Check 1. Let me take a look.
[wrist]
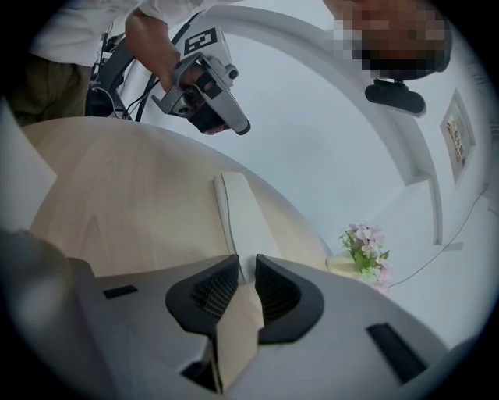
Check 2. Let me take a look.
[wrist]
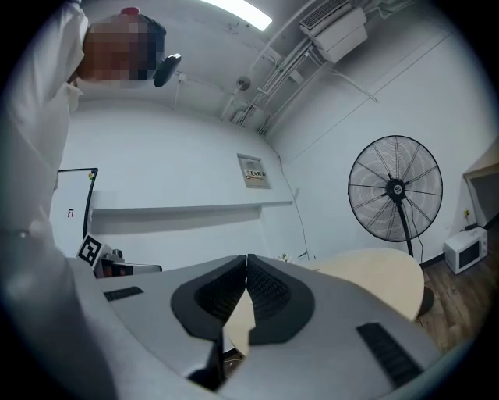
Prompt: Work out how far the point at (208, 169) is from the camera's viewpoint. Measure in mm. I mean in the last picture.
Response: 1193 mm, roughly.

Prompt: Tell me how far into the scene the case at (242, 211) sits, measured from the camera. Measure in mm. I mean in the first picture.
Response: It's roughly 152 mm from the lens.

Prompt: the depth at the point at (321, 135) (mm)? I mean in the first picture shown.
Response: Maybe 457 mm.

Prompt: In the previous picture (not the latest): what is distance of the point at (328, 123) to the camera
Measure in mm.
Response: It's 430 mm away.

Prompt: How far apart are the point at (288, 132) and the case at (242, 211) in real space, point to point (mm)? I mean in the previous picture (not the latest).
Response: Somewhere around 476 mm.

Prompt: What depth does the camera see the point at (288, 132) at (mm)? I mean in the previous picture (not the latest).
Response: Depth: 469 mm.

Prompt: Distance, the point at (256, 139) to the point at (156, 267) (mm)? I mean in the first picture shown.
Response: Close to 542 mm.

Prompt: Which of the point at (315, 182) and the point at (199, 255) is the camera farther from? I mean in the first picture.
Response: I think the point at (315, 182).

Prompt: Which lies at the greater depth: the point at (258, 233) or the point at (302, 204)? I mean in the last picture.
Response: The point at (302, 204), by depth.

